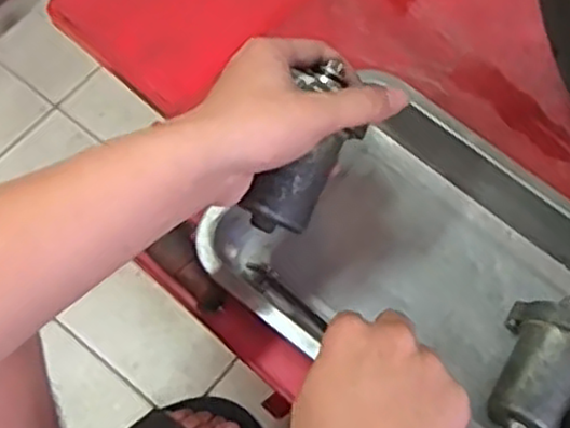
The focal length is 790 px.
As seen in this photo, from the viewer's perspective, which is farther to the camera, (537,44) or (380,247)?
(537,44)

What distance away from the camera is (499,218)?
0.59m

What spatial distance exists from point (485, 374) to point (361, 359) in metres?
0.19

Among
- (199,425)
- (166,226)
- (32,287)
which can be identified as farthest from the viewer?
(199,425)

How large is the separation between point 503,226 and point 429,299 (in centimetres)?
8.3

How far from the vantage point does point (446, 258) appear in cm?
58.8

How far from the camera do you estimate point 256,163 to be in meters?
0.42

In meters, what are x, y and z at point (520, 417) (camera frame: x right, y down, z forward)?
(0.154, 0.134, 0.503)

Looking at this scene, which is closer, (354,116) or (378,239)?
(354,116)

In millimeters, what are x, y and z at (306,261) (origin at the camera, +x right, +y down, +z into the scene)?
(16, 35, 584)

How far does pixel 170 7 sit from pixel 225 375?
0.41 meters

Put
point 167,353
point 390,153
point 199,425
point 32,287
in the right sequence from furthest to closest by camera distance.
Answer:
1. point 167,353
2. point 199,425
3. point 390,153
4. point 32,287

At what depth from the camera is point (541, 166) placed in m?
0.62

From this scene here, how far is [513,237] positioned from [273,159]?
25.1 centimetres

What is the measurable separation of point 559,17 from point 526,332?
0.23 metres

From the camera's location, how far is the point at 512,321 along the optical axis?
0.55 meters

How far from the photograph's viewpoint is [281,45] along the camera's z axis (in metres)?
0.47

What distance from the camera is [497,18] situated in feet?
2.23

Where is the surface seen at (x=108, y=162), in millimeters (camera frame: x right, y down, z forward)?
(-85, -25, 386)

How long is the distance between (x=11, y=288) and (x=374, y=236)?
30.4 centimetres

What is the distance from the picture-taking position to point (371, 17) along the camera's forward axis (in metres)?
0.68

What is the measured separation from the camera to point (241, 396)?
0.88m

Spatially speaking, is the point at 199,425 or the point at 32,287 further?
the point at 199,425
